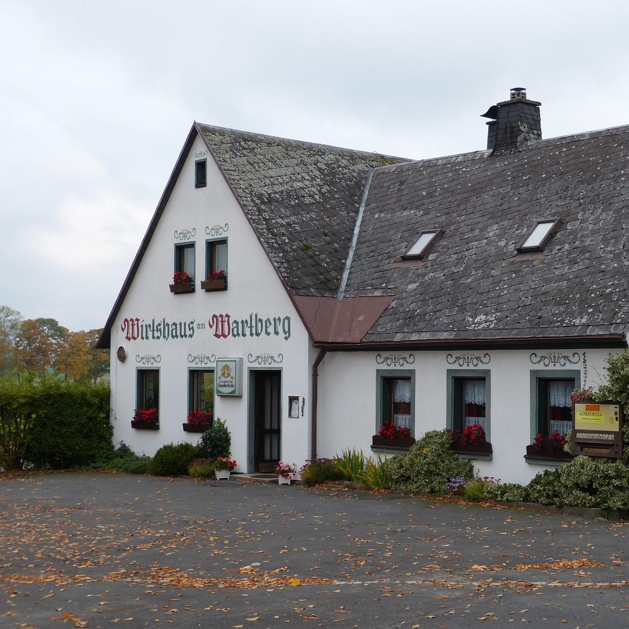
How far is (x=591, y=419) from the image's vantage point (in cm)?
1562

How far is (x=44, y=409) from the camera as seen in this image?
78.2 ft

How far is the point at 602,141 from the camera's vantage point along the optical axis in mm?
20625

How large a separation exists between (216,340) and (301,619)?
46.9ft

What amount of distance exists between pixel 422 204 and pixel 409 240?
1.42 meters

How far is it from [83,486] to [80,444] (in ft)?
12.7

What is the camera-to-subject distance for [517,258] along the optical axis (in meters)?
18.8

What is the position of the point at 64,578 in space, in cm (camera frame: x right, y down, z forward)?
(-276, 292, 1089)

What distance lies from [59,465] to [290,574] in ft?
48.2

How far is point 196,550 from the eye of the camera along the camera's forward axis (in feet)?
41.4

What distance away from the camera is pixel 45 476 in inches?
902

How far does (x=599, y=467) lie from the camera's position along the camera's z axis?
15.3m

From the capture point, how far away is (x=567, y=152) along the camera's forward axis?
21.0 meters

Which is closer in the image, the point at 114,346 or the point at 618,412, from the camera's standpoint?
the point at 618,412

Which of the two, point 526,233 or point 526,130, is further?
point 526,130

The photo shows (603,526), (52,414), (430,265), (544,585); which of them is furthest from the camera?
(52,414)

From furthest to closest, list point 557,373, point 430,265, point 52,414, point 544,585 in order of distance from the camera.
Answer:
point 52,414 → point 430,265 → point 557,373 → point 544,585

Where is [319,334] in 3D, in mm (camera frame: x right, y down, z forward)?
(103, 405, 20312)

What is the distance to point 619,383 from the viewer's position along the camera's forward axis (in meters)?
15.2

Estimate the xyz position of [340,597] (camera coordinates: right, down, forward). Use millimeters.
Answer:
(260, 2783, 9695)

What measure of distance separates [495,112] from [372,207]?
364 cm

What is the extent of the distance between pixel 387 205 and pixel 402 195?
43cm
